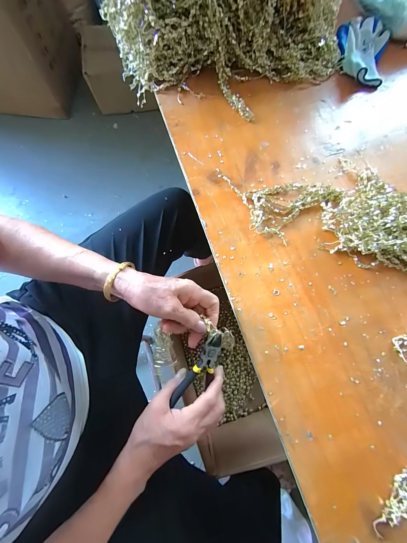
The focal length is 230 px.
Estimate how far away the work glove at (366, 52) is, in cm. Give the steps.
Edge pixels: (367, 16), (366, 87)
True span ≈ 14.3 cm
Apparent span = √((367 - 366)² + (87 - 16)²) = 71 px
Depth = focal length × true span / apparent span = 230 × 14.3 / 71 = 46.3 cm
